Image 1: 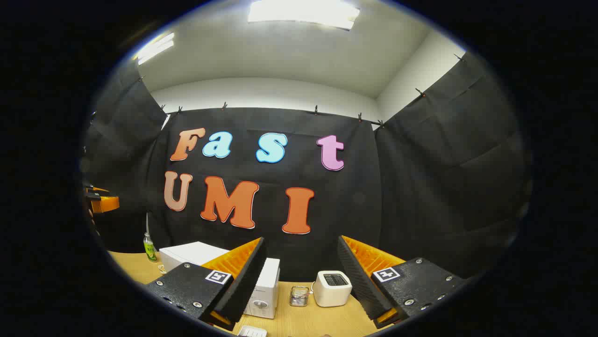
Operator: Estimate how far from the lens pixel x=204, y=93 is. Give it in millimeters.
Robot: 1476 mm
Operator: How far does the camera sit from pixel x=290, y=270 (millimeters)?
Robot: 675 mm
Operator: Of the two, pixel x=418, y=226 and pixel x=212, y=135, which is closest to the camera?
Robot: pixel x=418, y=226
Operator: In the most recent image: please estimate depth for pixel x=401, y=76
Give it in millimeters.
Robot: 1309 mm
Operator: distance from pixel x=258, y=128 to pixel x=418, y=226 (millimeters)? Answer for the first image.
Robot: 1170 mm
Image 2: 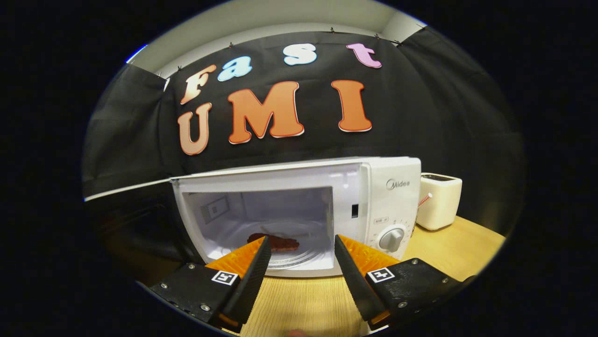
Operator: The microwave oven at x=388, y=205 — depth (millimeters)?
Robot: 149 mm
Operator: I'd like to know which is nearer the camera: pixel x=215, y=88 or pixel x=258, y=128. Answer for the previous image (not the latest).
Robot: pixel x=258, y=128
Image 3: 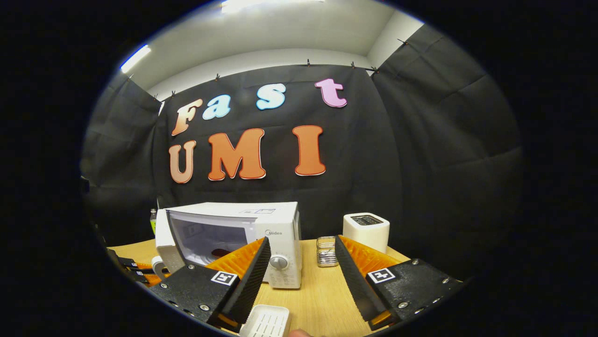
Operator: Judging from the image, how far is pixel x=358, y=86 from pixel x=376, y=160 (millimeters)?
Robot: 616 mm
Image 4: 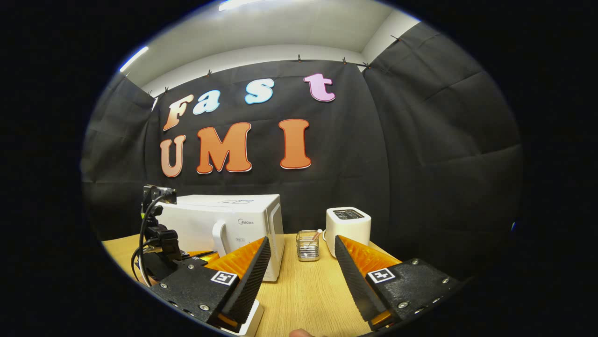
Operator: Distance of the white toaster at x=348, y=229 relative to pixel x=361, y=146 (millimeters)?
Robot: 544 mm
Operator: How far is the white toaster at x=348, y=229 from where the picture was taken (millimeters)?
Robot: 388 mm
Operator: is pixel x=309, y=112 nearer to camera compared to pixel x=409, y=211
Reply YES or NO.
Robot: NO
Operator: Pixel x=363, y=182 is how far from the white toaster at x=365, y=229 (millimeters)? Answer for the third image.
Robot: 397 mm
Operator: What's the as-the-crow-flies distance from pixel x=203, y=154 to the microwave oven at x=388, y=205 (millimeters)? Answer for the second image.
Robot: 780 mm
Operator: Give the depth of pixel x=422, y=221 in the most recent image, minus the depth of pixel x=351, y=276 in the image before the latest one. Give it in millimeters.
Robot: 417 mm
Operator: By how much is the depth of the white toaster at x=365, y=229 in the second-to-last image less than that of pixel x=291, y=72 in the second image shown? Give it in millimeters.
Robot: 189 mm
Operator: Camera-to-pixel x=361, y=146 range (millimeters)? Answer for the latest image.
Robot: 757 mm
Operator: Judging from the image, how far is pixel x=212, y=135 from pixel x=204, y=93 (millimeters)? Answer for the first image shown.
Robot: 1332 mm
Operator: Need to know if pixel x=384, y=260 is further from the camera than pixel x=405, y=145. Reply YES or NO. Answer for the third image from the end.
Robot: NO
